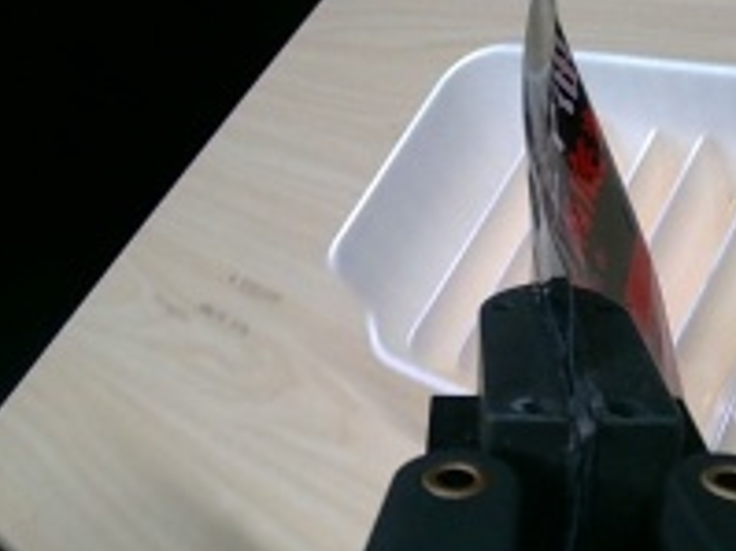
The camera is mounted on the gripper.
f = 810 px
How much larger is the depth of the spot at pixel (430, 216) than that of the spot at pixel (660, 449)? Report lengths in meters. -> Something like 0.291 m.
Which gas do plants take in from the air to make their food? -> Carbon dioxide
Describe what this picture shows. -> A black gripper holds a shiny, thin package with red and black printing in front of a white ridged tray on a pale wood-grain surface.
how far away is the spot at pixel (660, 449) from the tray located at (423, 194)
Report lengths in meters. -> Roughly 0.293 m.
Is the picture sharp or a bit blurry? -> It is a bit blurry, with soft edges and little fine detail.
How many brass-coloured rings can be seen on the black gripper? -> Two brass-coloured rings can be seen.
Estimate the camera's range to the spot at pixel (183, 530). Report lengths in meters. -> Estimated at 0.426 m.
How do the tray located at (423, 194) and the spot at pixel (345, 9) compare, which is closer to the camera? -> Looks like the tray located at (423, 194).
